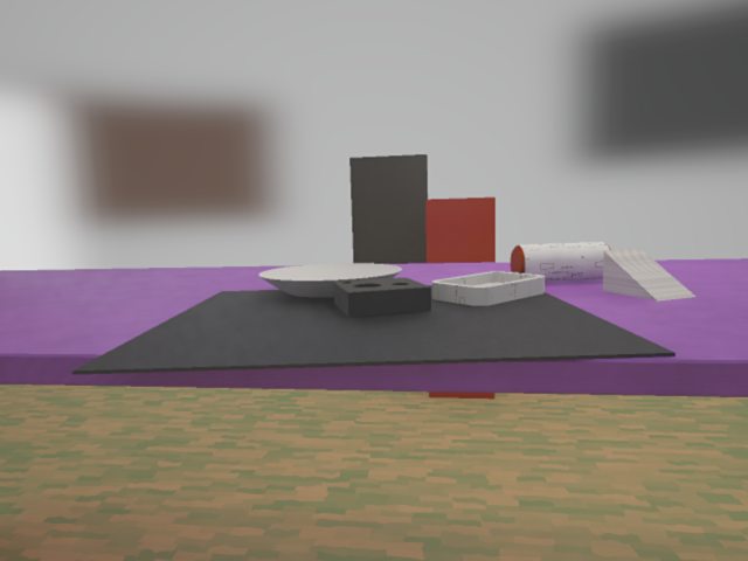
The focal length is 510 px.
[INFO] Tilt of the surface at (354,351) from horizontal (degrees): 0
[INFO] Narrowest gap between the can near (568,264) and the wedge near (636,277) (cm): 5
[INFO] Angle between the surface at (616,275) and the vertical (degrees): 0
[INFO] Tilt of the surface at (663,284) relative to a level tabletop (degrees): 32
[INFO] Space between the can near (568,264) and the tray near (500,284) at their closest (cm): 4
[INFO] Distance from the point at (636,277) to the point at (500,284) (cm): 17
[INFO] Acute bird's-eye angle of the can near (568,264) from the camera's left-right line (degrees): 5
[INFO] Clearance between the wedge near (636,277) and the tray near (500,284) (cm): 8
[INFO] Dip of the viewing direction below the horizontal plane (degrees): 8
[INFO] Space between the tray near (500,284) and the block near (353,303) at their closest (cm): 3
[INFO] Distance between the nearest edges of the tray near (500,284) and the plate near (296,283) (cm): 6
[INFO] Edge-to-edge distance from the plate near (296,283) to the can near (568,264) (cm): 17
